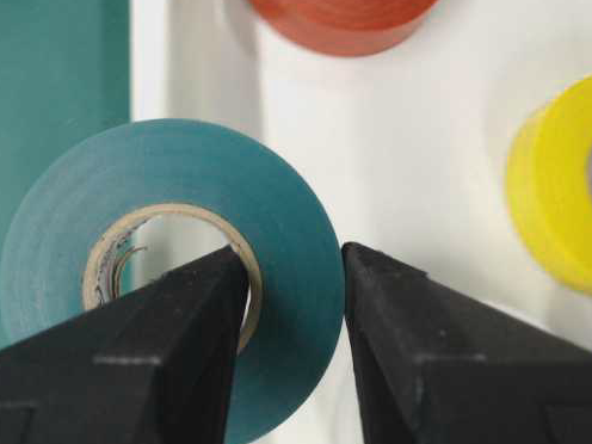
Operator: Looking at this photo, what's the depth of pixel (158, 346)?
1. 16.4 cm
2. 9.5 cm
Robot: 2.
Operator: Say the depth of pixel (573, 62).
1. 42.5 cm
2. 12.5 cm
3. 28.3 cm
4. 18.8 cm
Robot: 3.
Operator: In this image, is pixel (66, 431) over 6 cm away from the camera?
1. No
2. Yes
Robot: 2.
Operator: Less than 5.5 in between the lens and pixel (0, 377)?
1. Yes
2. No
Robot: 1.
